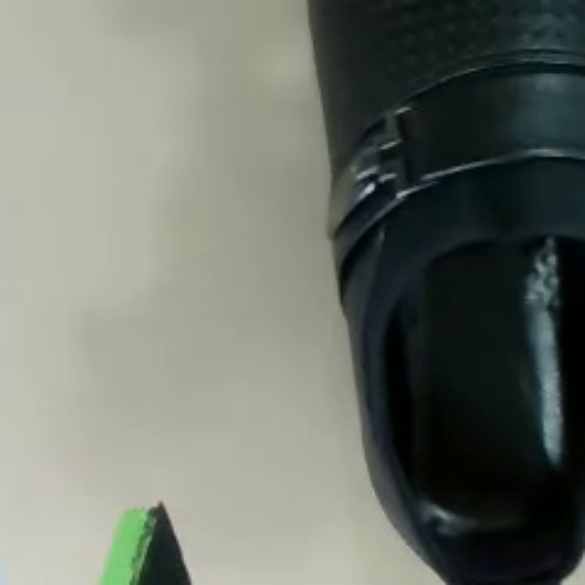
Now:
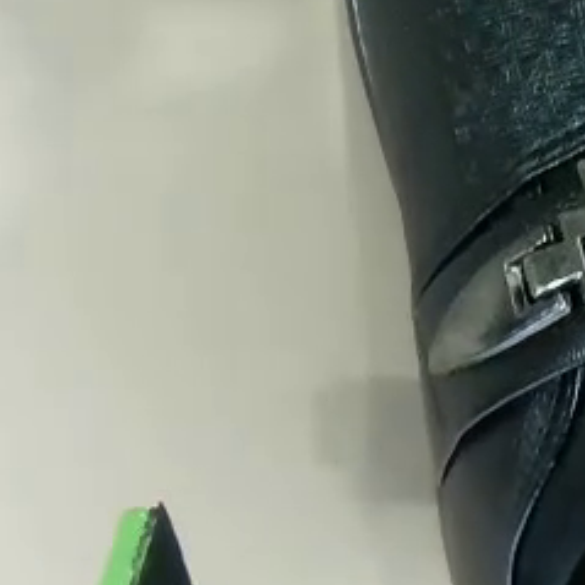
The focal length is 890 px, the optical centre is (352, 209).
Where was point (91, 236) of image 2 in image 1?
[156, 173]
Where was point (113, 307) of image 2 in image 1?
[167, 219]
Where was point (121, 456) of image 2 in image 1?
[167, 322]
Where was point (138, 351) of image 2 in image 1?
[181, 249]
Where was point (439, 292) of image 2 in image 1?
[334, 193]
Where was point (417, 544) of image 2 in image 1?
hidden
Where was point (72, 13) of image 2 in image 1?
[148, 37]
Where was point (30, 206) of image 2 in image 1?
[119, 153]
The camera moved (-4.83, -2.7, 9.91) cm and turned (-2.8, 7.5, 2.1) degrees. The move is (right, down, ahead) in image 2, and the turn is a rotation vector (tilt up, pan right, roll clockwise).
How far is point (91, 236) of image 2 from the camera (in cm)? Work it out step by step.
Same point in image 1: (156, 173)
Lens distortion: too large to triangulate
Depth by eye ~ 17.0 cm
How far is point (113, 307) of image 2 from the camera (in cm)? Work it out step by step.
Same point in image 1: (167, 219)
Lens distortion: too large to triangulate
Depth by eye ~ 17.5 cm
